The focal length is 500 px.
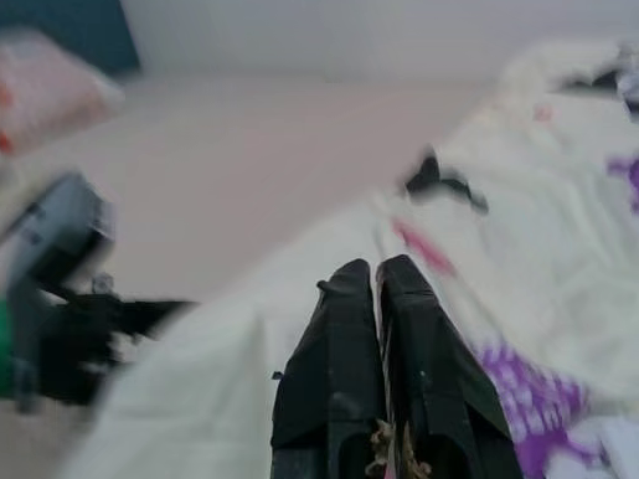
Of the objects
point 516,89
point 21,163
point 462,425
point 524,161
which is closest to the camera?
point 462,425

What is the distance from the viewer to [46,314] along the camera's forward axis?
26.1cm

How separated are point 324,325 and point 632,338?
0.324 m

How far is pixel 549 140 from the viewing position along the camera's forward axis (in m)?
0.570

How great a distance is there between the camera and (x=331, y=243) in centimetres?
45.0

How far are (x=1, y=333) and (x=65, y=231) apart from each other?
0.247ft

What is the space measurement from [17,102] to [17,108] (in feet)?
0.054

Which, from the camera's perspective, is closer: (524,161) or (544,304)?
(544,304)

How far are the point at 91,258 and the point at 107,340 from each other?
0.058 m

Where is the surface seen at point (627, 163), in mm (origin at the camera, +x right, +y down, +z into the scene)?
(317, -79, 514)

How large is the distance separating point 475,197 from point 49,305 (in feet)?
1.250

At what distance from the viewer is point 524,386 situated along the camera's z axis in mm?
300

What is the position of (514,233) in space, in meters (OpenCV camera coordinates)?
(0.170, -0.005, 0.439)

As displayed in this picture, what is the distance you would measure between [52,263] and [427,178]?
39.7 centimetres

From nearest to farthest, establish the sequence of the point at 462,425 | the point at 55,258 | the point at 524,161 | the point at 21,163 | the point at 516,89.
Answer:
the point at 462,425
the point at 55,258
the point at 524,161
the point at 516,89
the point at 21,163

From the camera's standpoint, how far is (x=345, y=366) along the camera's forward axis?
0.070m

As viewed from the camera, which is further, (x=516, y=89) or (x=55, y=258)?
(x=516, y=89)

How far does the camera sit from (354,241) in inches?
17.63

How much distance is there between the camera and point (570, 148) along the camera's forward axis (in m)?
0.552

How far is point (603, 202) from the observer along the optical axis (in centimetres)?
46.3

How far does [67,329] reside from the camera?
269mm

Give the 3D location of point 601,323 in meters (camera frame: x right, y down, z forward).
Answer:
(0.189, 0.056, 0.340)

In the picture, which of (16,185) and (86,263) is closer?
(86,263)
